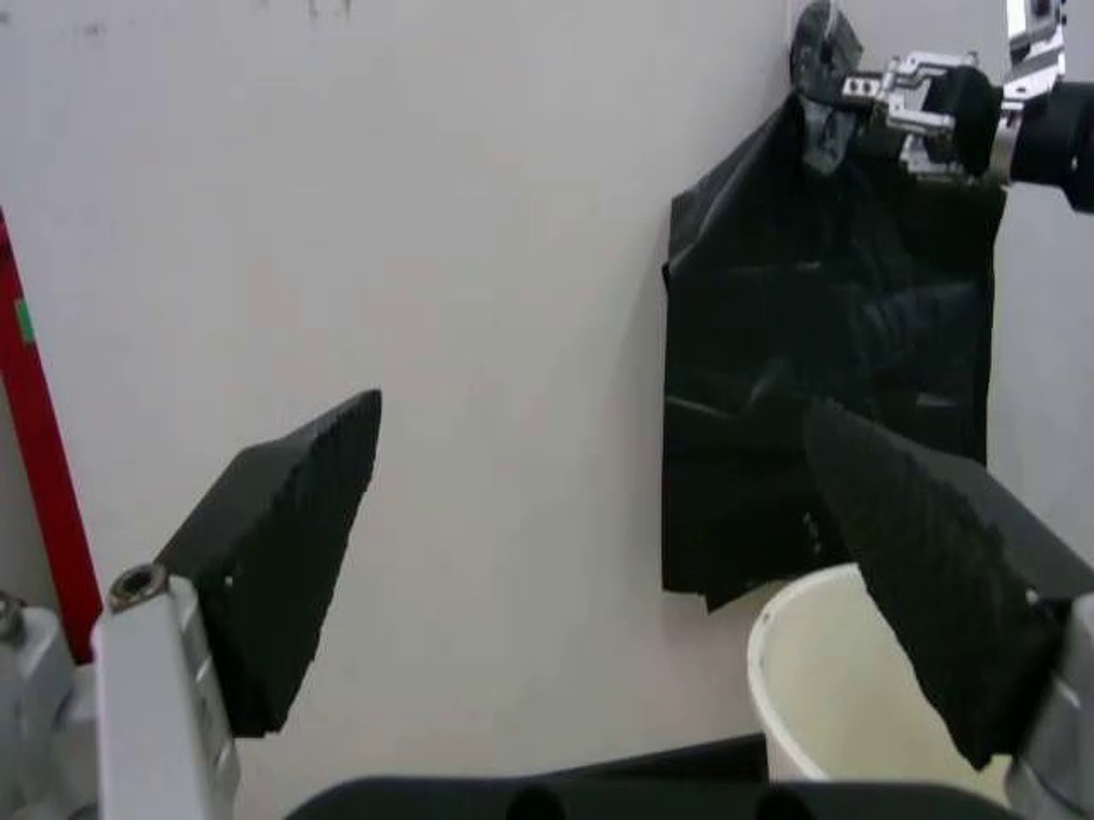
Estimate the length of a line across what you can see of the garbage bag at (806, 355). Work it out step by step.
Physical size ≈ 31.8 cm
Endpoints: (667, 345), (989, 369)
Apparent size = √((989 - 667)² + (369 - 345)²) = 323 px
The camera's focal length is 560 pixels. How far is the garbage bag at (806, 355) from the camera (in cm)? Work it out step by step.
Depth = focal length × physical size / apparent size = 560 × 31.8 / 323 = 55.1 cm
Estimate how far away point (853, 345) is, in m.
0.534
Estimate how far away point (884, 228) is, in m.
0.517
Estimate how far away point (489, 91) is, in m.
0.513
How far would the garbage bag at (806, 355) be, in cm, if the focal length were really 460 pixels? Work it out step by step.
Depth = focal length × physical size / apparent size = 460 × 31.8 / 323 = 45.3 cm
